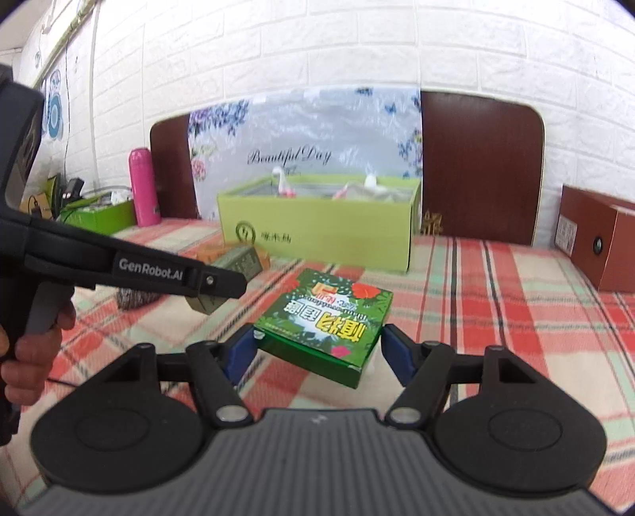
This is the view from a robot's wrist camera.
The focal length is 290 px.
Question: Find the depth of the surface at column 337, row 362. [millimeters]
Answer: 118 mm

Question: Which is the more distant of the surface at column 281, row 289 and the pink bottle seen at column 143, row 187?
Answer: The pink bottle seen at column 143, row 187

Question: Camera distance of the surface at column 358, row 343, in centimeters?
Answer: 12.6 cm

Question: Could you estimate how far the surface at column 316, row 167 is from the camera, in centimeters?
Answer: 51.4 cm

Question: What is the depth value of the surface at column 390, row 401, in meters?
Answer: 0.189 m

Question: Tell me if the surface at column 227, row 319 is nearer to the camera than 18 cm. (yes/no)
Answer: No

